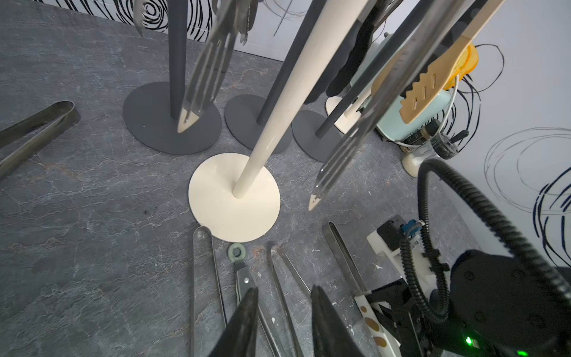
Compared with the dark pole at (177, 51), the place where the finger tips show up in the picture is lower.
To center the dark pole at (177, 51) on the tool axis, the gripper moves 4.9 in left and 4.3 in up.
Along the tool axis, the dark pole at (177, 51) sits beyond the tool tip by 8.4 in.
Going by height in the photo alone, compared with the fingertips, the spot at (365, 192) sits higher.
